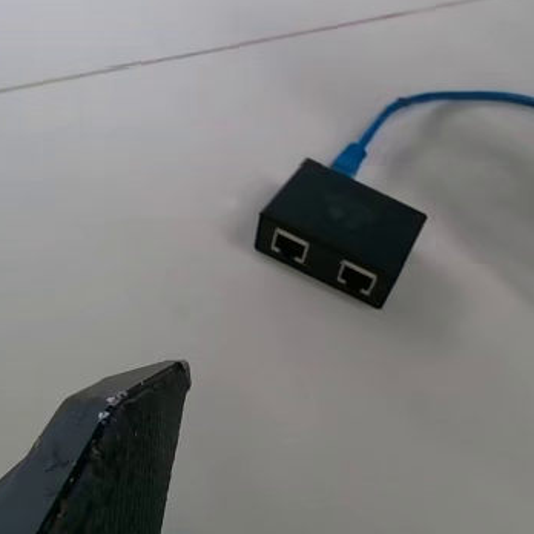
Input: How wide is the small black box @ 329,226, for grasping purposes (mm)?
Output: 52
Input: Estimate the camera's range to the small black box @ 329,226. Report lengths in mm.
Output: 218
